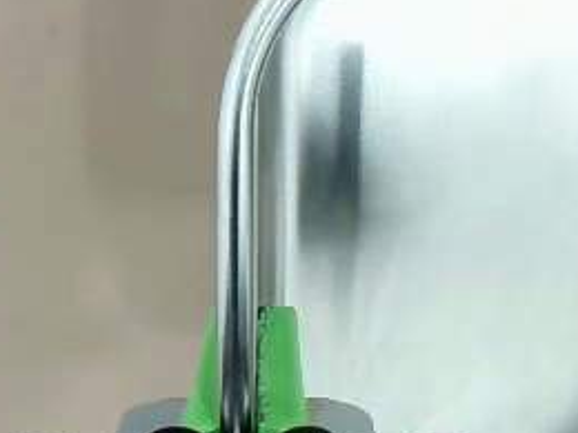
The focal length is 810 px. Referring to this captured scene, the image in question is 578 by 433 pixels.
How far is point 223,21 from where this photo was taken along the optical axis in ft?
1.157

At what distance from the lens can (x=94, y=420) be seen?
0.402 metres

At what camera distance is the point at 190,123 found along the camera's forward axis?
0.365 metres

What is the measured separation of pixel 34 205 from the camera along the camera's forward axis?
0.366 meters

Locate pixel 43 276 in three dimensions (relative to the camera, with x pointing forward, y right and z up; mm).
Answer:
(377, -118, -30)

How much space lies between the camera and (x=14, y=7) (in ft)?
1.112

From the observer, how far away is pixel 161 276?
1.261ft

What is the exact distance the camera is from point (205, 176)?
1.223ft

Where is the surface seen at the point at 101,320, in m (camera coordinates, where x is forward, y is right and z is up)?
(0.387, -0.091, -0.052)

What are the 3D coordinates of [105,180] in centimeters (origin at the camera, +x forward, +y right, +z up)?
(36.7, -8.5, 1.6)

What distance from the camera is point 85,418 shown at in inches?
15.80

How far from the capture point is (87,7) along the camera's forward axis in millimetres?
343
